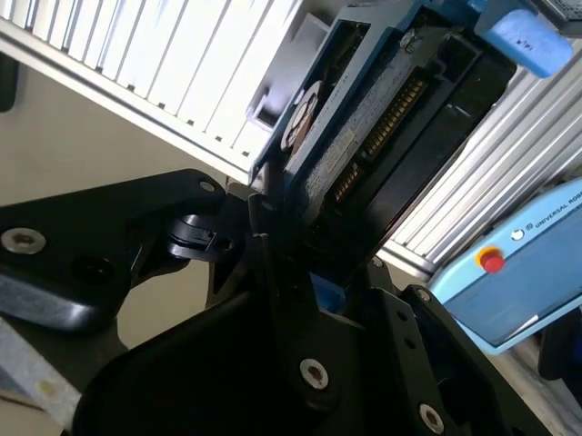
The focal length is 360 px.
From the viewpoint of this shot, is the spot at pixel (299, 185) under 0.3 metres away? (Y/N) Y
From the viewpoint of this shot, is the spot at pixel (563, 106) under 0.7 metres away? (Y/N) Y
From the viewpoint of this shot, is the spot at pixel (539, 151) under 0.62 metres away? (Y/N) Y
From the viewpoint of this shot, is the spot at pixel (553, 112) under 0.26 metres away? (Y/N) N
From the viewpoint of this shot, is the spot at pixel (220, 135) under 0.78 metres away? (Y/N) Y
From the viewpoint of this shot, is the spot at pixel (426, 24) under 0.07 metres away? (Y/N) N
